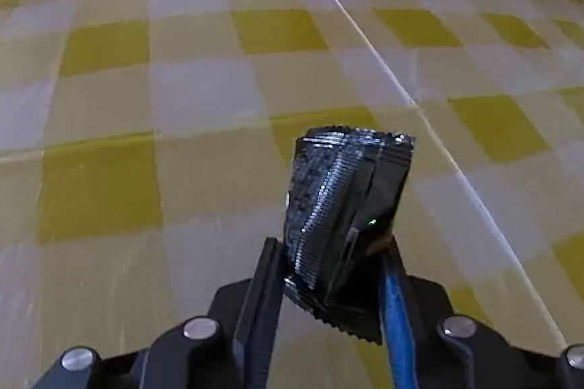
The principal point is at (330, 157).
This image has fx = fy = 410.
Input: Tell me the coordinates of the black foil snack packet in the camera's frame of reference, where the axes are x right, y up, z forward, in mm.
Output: (4, -7, 107)
